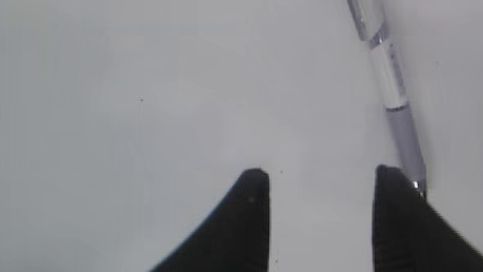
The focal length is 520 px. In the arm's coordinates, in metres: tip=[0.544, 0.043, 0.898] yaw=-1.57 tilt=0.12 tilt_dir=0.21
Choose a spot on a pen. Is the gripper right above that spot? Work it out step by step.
Pen: pixel (381, 50)
Spot straight below the gripper: (325, 64)
Gap right in the picture ≈ 0.026 m
Gap up in the picture ≈ 0.009 m
Picture right, in the arm's axes = (cos(yaw), sin(yaw)) = (cos(-1.57), sin(-1.57)) = (0.001, -1.000)
Picture up, in the arm's axes = (-sin(yaw), cos(yaw)) = (1.000, 0.001)
Move = gap right × picture right + gap up × picture up = 0.026 × (0.001, -1.000) + 0.009 × (1.000, 0.001) = (0.009, -0.026) m
New position = tip + move = (0.544, 0.043) + (0.009, -0.026) = (0.553, 0.017) m
Length of the move = √(0.009² + (-0.026)²) = 0.028 m
Lined up (within 0.02 m)? 0.028 ≥ 0.02, so no
